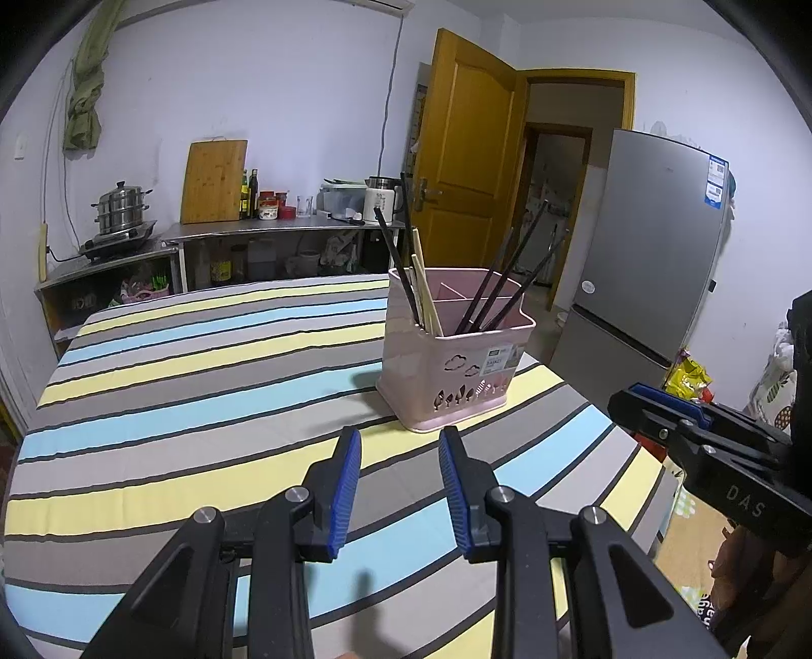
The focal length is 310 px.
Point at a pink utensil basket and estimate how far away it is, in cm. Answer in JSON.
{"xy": [435, 383], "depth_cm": 28.8}
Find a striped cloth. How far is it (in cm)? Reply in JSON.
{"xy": [181, 403], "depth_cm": 28.3}
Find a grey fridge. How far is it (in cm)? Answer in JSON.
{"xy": [652, 255], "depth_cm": 78.7}
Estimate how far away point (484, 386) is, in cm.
33.4
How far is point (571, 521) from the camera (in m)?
0.067
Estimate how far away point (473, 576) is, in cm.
18.3
